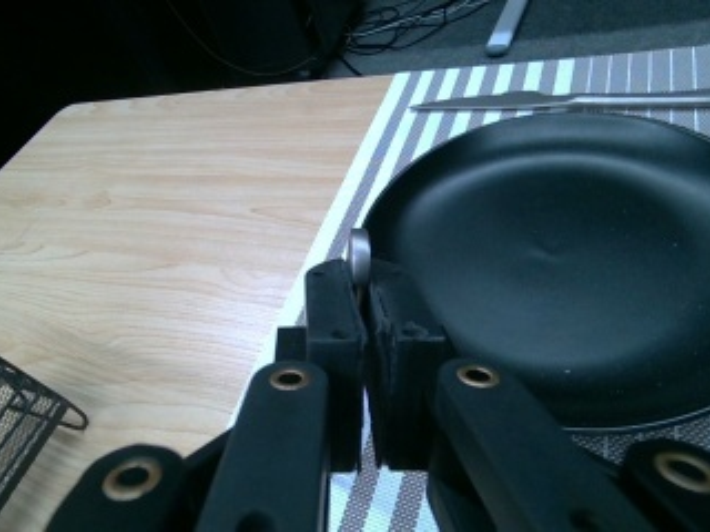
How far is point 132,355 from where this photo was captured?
1.062 feet

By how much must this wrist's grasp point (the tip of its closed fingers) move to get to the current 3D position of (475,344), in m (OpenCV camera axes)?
(0.063, 0.034, 0.142)

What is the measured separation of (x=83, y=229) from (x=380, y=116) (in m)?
0.295

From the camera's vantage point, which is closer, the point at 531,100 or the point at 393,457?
the point at 393,457

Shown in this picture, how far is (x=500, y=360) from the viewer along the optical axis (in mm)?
246

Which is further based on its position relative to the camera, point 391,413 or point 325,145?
point 325,145

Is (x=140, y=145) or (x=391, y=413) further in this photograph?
(x=140, y=145)

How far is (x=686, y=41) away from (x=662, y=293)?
1376 millimetres

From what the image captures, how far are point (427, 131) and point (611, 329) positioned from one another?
21.0 cm

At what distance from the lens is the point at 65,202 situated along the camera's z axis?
47.5cm

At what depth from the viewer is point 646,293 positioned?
250 millimetres

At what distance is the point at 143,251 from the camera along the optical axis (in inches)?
15.40

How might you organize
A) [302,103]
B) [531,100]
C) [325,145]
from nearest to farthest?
[531,100]
[325,145]
[302,103]

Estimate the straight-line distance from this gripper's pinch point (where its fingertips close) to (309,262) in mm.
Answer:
223

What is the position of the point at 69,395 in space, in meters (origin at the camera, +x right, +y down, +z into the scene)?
(-0.196, 0.090, 0.315)

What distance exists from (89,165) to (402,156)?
35.6 centimetres

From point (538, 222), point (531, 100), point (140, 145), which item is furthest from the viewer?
point (140, 145)

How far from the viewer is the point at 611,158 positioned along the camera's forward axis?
0.302 m

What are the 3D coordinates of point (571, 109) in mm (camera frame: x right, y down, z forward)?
(153, -111, 355)

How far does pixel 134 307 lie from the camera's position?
353 mm

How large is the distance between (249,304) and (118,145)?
31.9cm

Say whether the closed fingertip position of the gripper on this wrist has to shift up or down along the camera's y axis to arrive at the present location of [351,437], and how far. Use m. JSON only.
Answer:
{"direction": "down", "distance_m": 0.022}

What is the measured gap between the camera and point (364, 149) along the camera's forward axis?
394 millimetres

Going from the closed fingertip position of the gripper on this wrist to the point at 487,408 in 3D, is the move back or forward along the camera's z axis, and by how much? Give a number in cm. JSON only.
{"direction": "back", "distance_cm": 4.9}

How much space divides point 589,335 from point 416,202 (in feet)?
0.422

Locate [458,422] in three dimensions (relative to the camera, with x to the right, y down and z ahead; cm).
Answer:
(1.3, 2.0, 6.4)

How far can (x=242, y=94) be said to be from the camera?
51.0 cm
